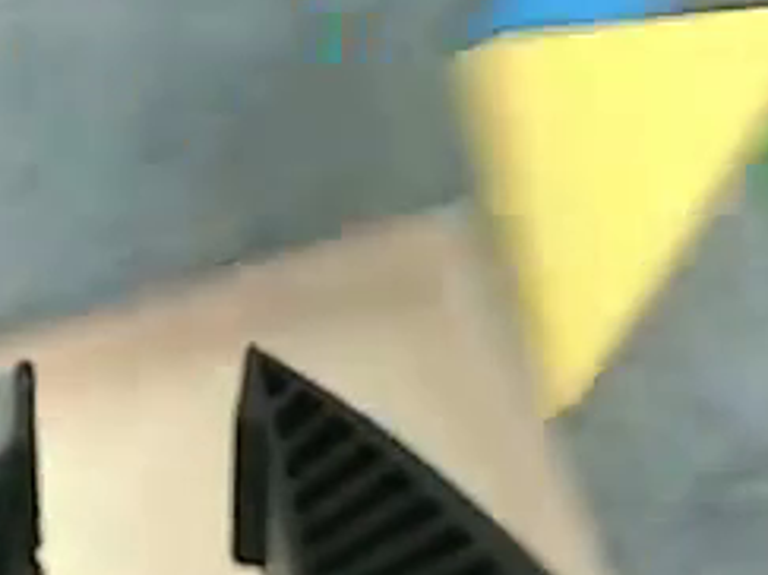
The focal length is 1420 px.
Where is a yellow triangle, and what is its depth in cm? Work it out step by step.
Pixel: (614, 134)
Opposite edges: (479, 47), (709, 214)
Apparent size = √((709 − 479)² + (214 − 47)²) = 284 px
True size ≈ 5.0 cm
Distance = focal length × true size ÷ apparent size = 1420 × 5.0 ÷ 284 = 25.0 cm
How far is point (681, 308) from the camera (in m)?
0.255
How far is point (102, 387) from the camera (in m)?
0.242
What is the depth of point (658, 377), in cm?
25.2
